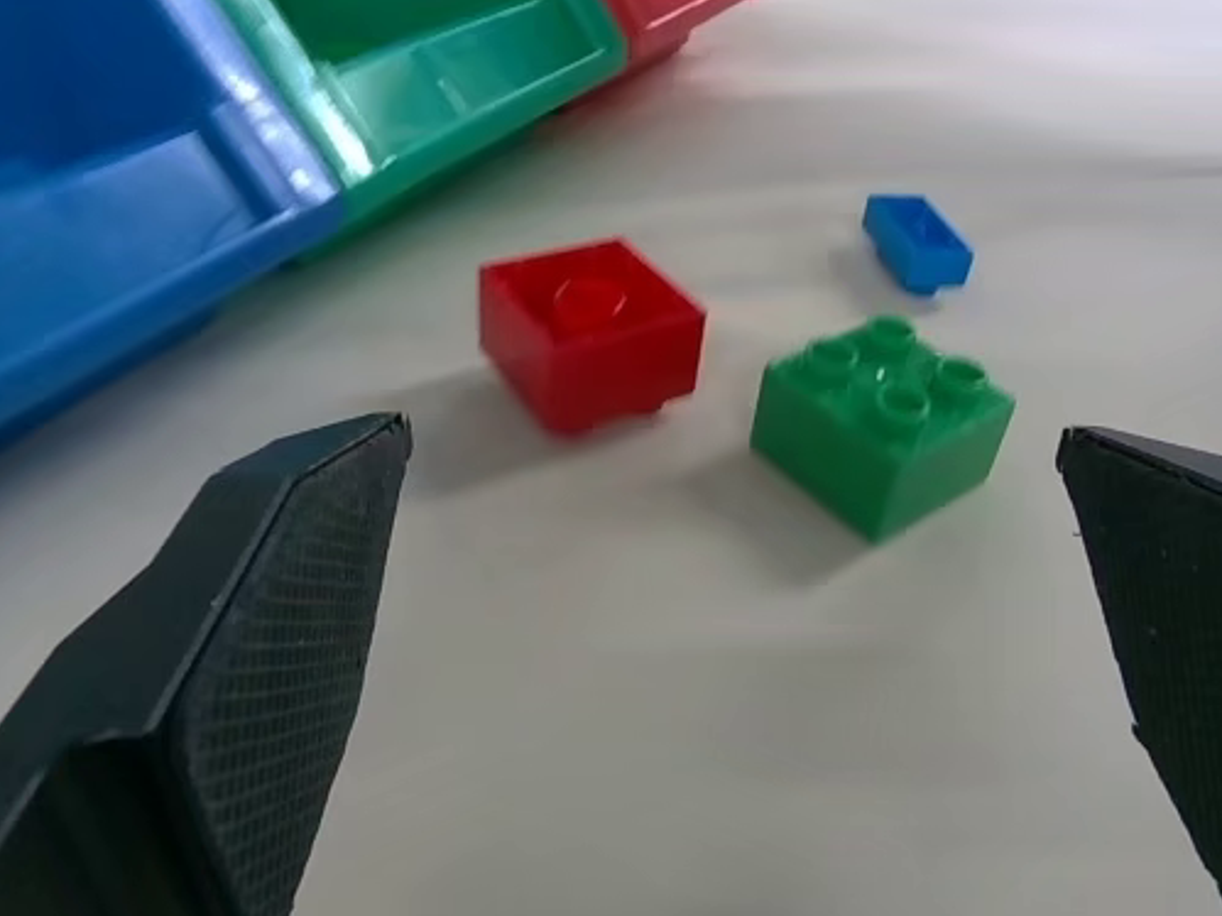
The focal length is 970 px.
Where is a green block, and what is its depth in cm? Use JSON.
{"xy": [885, 427], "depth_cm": 16.1}
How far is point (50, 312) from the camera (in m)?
0.14
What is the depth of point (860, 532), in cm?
16.9
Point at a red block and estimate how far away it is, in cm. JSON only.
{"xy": [591, 334], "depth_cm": 17.9}
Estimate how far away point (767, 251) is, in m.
0.25
